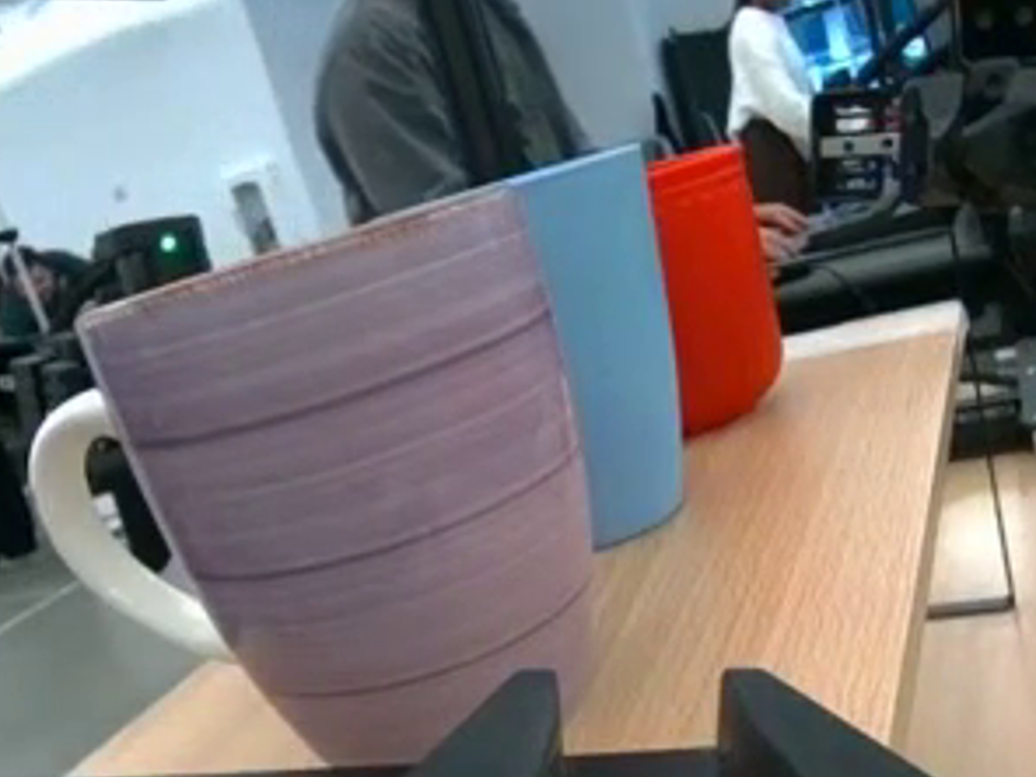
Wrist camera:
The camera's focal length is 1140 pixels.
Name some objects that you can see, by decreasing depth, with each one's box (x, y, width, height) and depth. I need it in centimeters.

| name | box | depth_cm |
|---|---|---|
| red cup | [648, 144, 132, 294] | 39.5 |
| light blue cup | [508, 147, 174, 403] | 28.9 |
| pink ceramic mug | [32, 189, 560, 574] | 18.7 |

